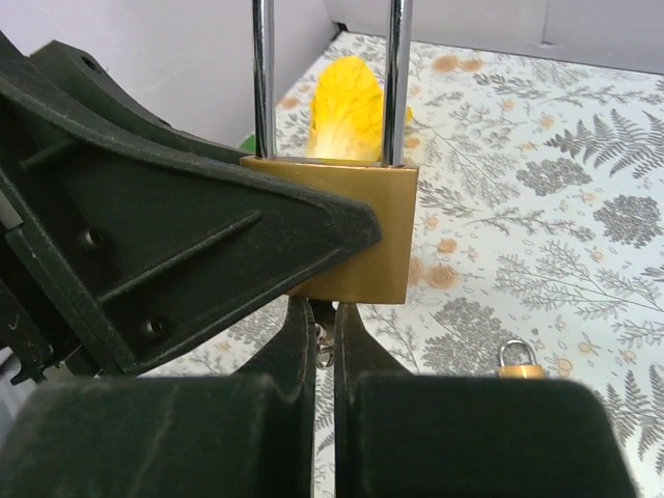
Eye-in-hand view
- How far left or right of the fingertips is the padlock located at x=375, y=275? Use millimeters.
= right by 15
- Camera-to-padlock located at x=375, y=275 range? Use millimeters. Number only.
= 131
